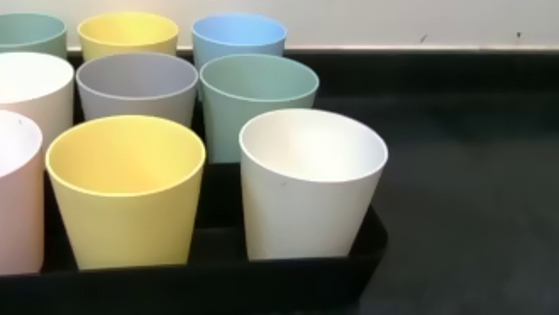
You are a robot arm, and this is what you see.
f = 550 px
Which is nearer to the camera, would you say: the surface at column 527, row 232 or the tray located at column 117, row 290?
Comparing the surface at column 527, row 232 and the tray located at column 117, row 290, the smaller distance from the camera belongs to the tray located at column 117, row 290.
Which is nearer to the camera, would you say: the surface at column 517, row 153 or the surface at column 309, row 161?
Comparing the surface at column 517, row 153 and the surface at column 309, row 161, the smaller distance from the camera belongs to the surface at column 309, row 161.
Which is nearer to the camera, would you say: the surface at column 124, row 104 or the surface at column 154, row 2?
Comparing the surface at column 124, row 104 and the surface at column 154, row 2, the smaller distance from the camera belongs to the surface at column 124, row 104.
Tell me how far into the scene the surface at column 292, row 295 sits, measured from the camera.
Looking through the camera, the surface at column 292, row 295 is about 28.9 centimetres away.
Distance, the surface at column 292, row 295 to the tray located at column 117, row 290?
The direct distance between the surface at column 292, row 295 and the tray located at column 117, row 290 works out to 9.0 centimetres.
